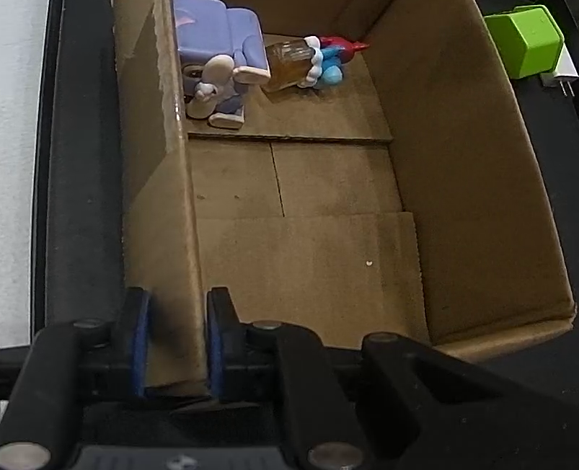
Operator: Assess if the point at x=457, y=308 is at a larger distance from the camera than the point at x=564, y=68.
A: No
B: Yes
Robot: A
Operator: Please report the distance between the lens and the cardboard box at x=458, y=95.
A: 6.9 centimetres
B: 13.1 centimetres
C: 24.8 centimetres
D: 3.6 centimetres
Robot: C
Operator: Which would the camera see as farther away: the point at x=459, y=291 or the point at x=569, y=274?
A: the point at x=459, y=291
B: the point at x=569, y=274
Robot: B
